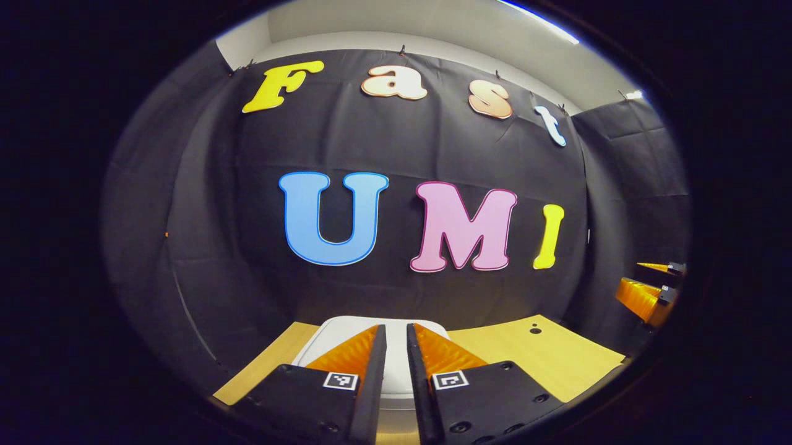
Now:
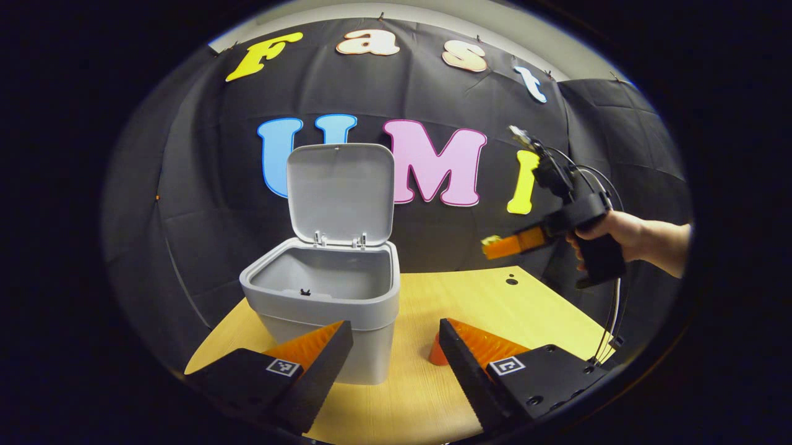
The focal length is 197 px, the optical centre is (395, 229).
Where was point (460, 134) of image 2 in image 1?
[492, 195]
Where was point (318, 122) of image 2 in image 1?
[347, 181]
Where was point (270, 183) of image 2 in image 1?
[293, 245]
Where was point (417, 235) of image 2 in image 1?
[446, 299]
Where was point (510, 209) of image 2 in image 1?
[535, 265]
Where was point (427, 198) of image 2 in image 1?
[459, 265]
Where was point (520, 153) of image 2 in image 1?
[546, 208]
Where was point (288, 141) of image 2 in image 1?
[314, 201]
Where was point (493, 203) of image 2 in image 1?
[520, 262]
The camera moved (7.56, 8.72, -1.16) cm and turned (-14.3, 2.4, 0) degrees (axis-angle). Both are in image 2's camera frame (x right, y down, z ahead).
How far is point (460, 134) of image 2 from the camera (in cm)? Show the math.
Same point in image 1: (492, 195)
Lens distortion: too large to triangulate
Depth ~ 55.8 cm
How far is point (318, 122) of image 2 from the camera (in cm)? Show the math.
Same point in image 1: (347, 181)
Lens distortion: too large to triangulate
Depth ~ 48.8 cm
